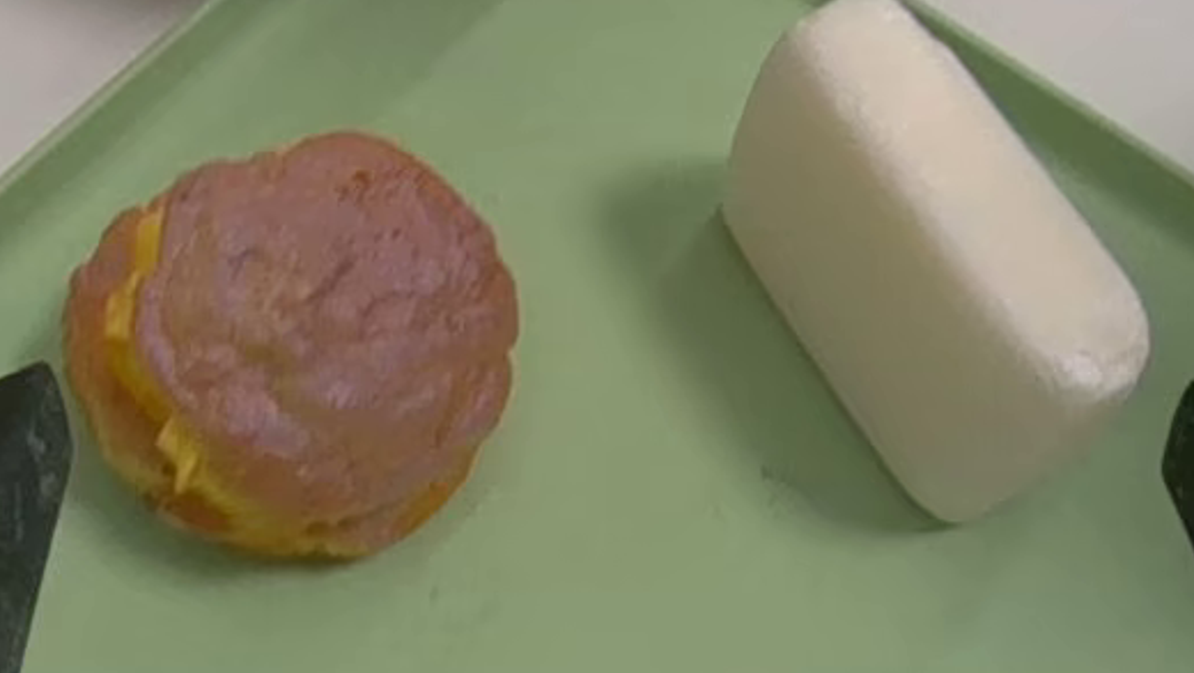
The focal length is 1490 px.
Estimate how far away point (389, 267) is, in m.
0.235
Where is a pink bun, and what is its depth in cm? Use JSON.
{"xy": [292, 338], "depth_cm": 22.9}
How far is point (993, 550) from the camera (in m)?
0.286
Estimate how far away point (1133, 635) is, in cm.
28.1
